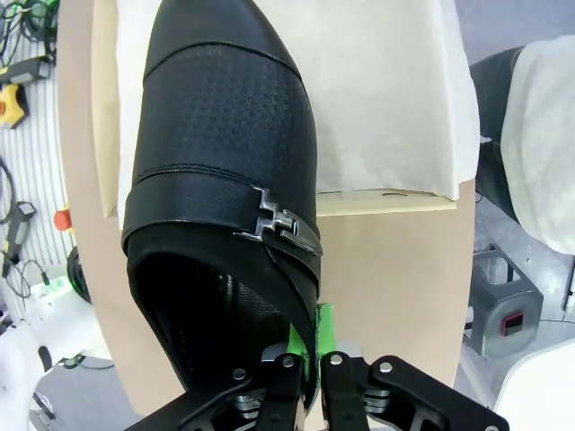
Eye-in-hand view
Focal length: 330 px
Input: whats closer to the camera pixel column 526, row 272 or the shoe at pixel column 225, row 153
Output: The shoe at pixel column 225, row 153, by the look of it.
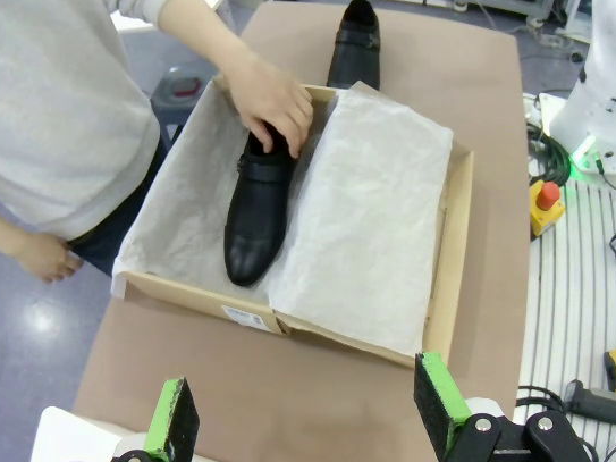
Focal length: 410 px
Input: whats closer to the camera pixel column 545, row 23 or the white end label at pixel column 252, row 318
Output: The white end label at pixel column 252, row 318, by the look of it.
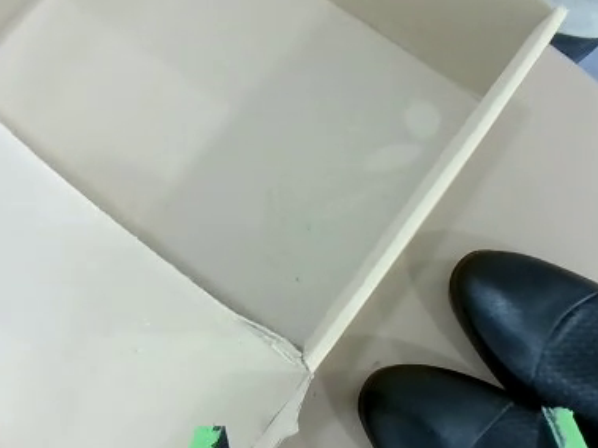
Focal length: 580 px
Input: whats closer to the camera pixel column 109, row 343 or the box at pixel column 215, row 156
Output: Pixel column 109, row 343, by the look of it.
